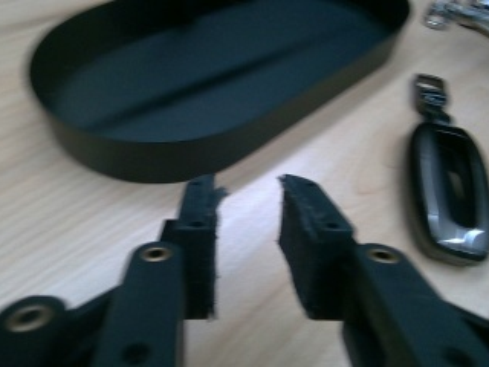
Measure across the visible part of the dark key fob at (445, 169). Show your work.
Real span ~ 3.9 cm
Edges: (410, 174), (484, 165)
Apparent span = sqrt((484 - 410)**2 + (174 - 165)**2) = 75 px
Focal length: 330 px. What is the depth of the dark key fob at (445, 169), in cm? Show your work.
Distance from the camera = focal length * real span / apparent span = 330 * 3.9 / 75 = 17.2 cm
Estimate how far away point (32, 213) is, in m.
0.161
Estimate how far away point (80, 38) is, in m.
0.228
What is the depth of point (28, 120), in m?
0.203
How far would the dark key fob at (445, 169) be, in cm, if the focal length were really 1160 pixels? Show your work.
Distance from the camera = focal length * real span / apparent span = 1160 * 3.9 / 75 = 60.3 cm
